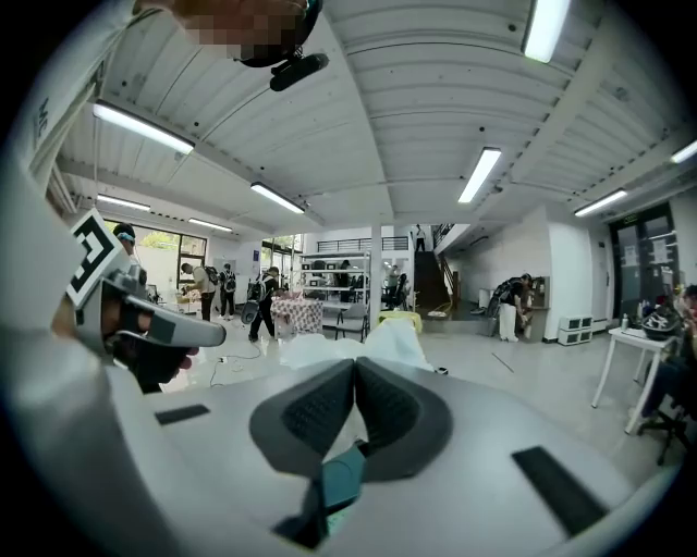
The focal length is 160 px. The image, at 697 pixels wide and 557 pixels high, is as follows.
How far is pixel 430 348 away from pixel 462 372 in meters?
0.853

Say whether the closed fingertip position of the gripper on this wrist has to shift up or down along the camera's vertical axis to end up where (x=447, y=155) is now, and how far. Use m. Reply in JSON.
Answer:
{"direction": "up", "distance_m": 1.703}

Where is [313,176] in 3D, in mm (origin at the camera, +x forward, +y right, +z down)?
(2417, -670, -1642)

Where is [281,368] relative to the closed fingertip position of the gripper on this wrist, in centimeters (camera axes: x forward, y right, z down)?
(179.4, -94.9, 116.4)

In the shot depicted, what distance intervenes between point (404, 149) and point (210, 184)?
10.700 feet

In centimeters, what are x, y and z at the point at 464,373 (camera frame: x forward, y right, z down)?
(169.3, 142.1, 125.4)

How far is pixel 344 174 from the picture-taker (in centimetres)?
237.5

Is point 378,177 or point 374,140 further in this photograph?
point 378,177

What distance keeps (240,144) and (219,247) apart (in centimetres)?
467.7

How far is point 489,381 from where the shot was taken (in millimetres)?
1425

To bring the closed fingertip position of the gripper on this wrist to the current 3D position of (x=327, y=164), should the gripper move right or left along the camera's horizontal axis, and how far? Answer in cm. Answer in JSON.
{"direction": "left", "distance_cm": 38.6}

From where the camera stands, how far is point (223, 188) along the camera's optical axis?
238.4 centimetres

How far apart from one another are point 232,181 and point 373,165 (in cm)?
238.6

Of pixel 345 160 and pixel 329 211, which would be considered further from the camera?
pixel 329 211

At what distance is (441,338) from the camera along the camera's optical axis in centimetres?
301.0

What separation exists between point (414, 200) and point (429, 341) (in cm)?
289.7

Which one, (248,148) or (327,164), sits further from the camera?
(327,164)

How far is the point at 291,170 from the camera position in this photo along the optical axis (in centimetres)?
220.5

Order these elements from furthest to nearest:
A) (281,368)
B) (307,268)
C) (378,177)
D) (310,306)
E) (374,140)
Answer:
1. (307,268)
2. (310,306)
3. (378,177)
4. (281,368)
5. (374,140)

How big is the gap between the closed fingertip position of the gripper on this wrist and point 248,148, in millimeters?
2695

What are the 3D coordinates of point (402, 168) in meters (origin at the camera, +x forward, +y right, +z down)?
(2.166, 0.733, -1.641)

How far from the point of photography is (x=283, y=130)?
1.435 m

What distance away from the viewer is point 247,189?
2566 millimetres

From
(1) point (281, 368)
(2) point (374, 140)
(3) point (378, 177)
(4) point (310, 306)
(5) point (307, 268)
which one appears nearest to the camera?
(2) point (374, 140)

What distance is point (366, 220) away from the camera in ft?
13.476

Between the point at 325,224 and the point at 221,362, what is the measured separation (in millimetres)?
3871

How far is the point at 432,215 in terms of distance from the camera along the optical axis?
357.6 centimetres
